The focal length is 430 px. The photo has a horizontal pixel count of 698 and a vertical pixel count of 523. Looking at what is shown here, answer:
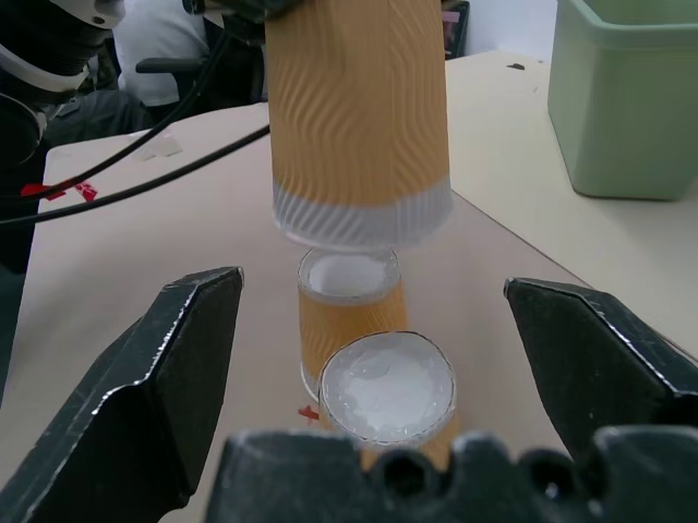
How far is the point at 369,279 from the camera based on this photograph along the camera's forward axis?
0.709ft

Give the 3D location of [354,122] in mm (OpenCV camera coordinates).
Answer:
(4, -45, 145)

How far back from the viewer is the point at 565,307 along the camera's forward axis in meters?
0.079

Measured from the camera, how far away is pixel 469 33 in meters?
0.947

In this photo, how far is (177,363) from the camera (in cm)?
6.3

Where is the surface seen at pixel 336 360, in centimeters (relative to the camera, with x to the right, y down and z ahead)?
(-0.2, 4.1, 17.2)

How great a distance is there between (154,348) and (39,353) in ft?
0.985

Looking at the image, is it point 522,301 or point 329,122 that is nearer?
point 522,301

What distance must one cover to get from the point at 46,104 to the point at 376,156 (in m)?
0.239

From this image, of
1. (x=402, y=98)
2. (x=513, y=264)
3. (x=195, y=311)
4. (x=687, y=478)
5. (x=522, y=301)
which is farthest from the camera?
(x=513, y=264)

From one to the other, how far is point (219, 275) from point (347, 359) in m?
0.096

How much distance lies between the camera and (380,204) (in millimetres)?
155

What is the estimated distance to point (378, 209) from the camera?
0.156 m

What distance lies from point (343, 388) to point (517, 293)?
8.6 centimetres

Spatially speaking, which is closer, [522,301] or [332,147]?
[522,301]

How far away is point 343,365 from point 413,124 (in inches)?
3.70

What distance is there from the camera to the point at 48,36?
0.236 meters

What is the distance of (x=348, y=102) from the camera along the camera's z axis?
0.142 m

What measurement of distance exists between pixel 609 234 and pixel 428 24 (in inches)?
11.84

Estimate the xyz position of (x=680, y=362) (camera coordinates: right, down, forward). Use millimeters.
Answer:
(49, 15, 61)

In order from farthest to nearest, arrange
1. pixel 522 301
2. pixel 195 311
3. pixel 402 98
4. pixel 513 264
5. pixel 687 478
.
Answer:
pixel 513 264 > pixel 402 98 > pixel 522 301 > pixel 195 311 > pixel 687 478

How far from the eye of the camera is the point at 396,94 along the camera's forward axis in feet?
0.469

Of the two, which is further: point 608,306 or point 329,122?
point 329,122
